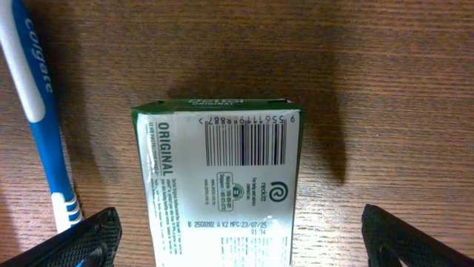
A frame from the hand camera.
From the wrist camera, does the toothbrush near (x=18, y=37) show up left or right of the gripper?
Left.
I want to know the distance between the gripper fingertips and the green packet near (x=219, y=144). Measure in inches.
1.4 inches.
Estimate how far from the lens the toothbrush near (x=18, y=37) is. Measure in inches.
3.3 inches.
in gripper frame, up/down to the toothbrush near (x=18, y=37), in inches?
Up 2.6 inches.
